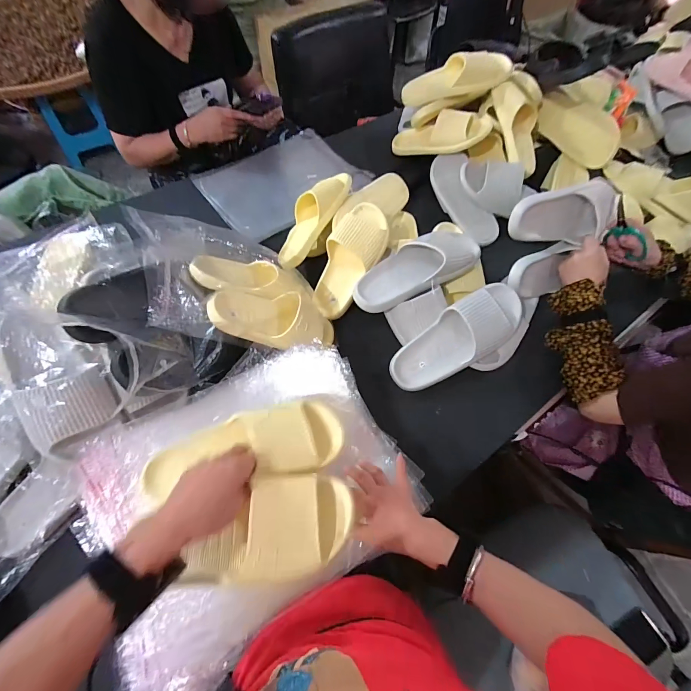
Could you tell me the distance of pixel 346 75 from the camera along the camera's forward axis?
4.046 feet

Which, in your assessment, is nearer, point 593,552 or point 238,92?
point 593,552

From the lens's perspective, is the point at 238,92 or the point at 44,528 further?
the point at 238,92

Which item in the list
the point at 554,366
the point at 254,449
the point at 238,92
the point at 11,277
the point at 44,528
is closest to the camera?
the point at 254,449

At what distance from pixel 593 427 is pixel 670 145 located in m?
1.149

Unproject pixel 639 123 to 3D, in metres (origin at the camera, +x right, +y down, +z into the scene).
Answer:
(1.083, -0.819, 1.252)

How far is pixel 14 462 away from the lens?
0.514 meters

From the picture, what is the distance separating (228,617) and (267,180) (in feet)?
3.200

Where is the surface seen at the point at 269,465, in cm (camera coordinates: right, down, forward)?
(-8.5, 13.3, 37.7)

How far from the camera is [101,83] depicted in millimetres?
831

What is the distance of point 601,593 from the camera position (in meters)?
0.805

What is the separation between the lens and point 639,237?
0.709 meters

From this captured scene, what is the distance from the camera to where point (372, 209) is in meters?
0.702

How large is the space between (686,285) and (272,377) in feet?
3.065

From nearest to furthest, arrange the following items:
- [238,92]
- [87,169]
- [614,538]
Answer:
[614,538] < [238,92] < [87,169]

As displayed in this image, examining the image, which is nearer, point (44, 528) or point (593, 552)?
point (44, 528)

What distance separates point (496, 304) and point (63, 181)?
4.825ft

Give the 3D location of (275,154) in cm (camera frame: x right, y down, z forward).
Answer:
(-20.7, -56.8, 101.1)

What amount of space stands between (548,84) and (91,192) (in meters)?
1.433

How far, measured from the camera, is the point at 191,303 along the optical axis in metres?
0.566

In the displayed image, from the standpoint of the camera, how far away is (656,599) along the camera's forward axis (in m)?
0.748

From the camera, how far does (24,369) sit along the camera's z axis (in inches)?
19.34

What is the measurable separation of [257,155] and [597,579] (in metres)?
1.441
